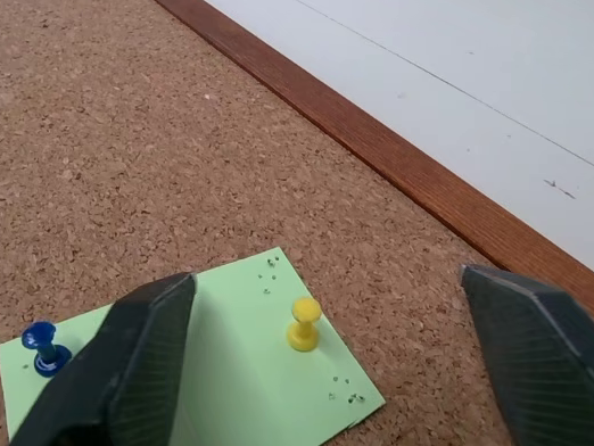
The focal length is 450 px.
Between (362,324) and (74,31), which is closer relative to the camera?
(362,324)

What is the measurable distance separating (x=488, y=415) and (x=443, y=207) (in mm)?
59

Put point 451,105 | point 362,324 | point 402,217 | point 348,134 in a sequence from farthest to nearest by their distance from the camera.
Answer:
point 451,105 > point 348,134 > point 402,217 > point 362,324

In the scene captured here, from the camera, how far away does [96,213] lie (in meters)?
0.13

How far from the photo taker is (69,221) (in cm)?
12.5

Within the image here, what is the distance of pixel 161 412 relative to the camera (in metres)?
0.07

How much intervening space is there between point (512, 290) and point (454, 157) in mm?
94

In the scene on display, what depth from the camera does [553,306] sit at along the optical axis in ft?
0.24

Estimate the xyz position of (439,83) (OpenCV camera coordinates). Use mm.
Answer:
(63, -61, 201)

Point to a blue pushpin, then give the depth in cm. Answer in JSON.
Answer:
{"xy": [43, 347], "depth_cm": 9.1}

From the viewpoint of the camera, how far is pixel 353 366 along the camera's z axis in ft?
0.33

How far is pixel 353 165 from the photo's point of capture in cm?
14.6

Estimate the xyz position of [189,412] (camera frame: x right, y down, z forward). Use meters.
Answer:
(-0.023, 0.040, 0.093)

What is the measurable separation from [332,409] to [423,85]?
151 millimetres

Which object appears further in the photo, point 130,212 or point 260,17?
point 260,17

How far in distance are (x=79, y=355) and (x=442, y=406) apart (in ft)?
0.24

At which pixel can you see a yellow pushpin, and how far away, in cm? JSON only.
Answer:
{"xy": [304, 322], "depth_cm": 9.7}

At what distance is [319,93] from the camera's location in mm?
168

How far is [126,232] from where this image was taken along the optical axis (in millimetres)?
123
